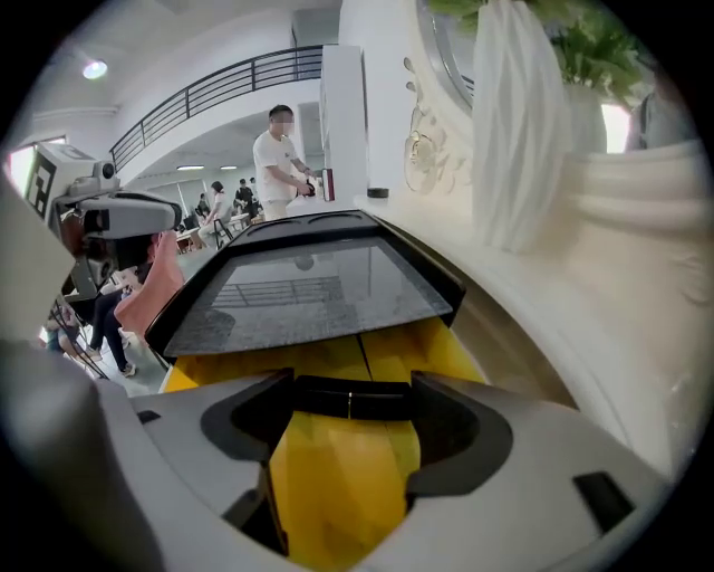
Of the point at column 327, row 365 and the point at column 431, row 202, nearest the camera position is the point at column 327, row 365.
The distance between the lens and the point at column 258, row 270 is 0.153 m.
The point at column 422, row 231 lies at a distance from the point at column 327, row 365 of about 0.148 m.
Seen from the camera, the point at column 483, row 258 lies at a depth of 0.099 m.
